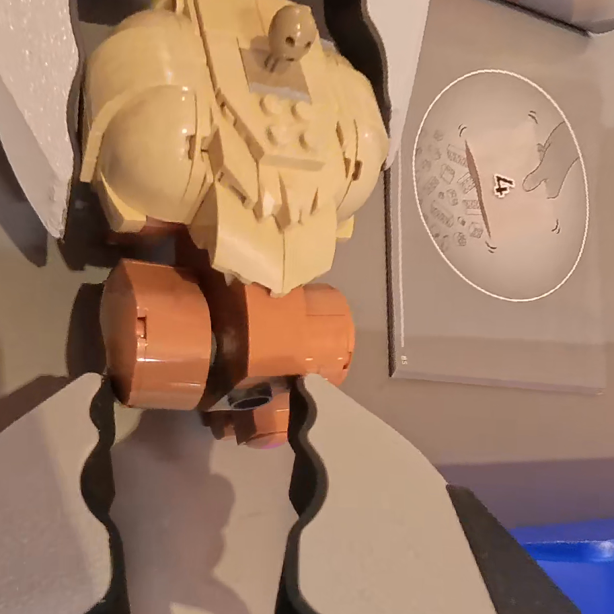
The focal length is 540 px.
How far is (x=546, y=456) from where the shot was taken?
0.271m

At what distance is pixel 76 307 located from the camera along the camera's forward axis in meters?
0.182

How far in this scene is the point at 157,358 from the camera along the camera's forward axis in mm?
125

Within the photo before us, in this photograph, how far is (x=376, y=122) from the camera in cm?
15.5

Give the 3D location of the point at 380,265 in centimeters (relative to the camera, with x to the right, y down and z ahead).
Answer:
(2.8, -1.5, 25.1)

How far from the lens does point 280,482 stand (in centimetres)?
20.1

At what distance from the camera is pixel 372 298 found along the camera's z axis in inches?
9.65

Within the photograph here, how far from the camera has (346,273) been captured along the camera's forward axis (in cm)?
24.2

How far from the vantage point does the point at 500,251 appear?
0.286 metres

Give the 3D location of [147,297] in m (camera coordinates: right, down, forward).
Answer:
(-0.039, -0.002, 0.127)

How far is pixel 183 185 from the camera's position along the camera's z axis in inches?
5.00
